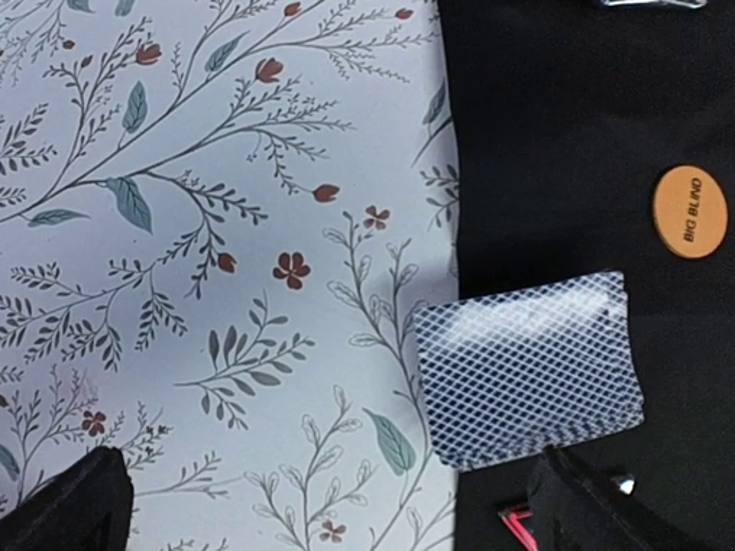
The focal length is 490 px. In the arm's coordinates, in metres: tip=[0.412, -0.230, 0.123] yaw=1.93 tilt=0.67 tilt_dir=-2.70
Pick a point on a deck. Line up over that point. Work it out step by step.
Deck: pixel (528, 368)
Going straight down, the gripper lands at: (348, 407)
Error right in the picture ≈ 0.075 m
Error up in the picture ≈ 0.017 m
Picture right, in the arm's axes = (cos(yaw), sin(yaw)) = (cos(1.93), sin(1.93)) = (-0.352, 0.936)
Picture up, in the arm's axes = (-sin(yaw), cos(yaw)) = (-0.936, -0.352)
Move = error right * picture right + error up * picture up = 0.075 * (-0.352, 0.936) + 0.017 * (-0.936, -0.352) = (-0.042, 0.064) m
Goal = tip + move = (0.412, -0.230) + (-0.042, 0.064) = (0.370, -0.166) m
Distance to move = sqrt((-0.042)^2 + 0.064^2) = 0.077 m
Lined up before moving (within 0.02 m)? 0.077 >= 0.02, so no
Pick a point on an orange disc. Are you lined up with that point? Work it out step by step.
Orange disc: pixel (690, 211)
Going straight down, the gripper lands at: (348, 407)
Error right in the picture ≈ 0.180 m
Error up in the picture ≈ 0.086 m
Picture right, in the arm's axes = (cos(yaw), sin(yaw)) = (cos(1.93), sin(1.93)) = (-0.352, 0.936)
Picture up, in the arm's axes = (-sin(yaw), cos(yaw)) = (-0.936, -0.352)
Move = error right * picture right + error up * picture up = 0.180 * (-0.352, 0.936) + 0.086 * (-0.936, -0.352) = (-0.144, 0.138) m
Goal = tip + move = (0.412, -0.230) + (-0.144, 0.138) = (0.268, -0.092) m
Distance to move = sqrt((-0.144)^2 + 0.138^2) = 0.199 m
Lined up (within 0.02 m)? 0.199 >= 0.02, so no
